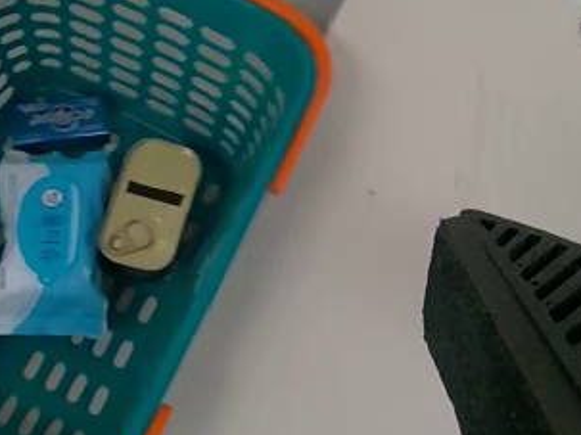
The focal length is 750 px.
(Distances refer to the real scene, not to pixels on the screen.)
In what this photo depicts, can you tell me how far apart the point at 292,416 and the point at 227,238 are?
112 mm

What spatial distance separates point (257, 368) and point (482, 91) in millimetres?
246

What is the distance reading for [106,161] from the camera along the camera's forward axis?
1.822ft

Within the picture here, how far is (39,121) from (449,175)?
315mm

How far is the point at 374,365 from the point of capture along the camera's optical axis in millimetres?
442

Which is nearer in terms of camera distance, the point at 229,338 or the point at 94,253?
the point at 229,338

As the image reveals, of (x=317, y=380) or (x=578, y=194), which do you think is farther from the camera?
(x=578, y=194)

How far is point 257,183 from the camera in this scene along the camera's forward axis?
15.67 inches

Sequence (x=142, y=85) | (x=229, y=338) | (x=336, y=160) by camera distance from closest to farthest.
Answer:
(x=229, y=338), (x=336, y=160), (x=142, y=85)

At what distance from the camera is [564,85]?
53.7 centimetres

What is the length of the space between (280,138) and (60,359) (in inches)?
9.96

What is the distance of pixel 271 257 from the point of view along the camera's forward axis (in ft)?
1.483

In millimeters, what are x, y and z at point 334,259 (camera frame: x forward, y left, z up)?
(460, -26, -25)

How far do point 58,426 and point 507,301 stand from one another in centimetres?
48.5

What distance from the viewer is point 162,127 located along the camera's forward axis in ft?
2.003

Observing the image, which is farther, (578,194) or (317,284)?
(578,194)

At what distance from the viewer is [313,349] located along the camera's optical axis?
0.438 meters

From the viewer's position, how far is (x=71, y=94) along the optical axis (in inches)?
23.50

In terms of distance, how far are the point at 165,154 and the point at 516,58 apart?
0.856 feet

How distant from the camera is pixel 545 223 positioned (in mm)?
497

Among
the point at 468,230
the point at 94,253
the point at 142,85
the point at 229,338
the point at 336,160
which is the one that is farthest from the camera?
the point at 142,85

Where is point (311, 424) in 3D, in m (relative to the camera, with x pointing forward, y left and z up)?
(0.424, -0.011, -0.114)

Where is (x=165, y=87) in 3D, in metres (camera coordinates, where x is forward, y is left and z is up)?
(0.568, 0.097, 0.101)
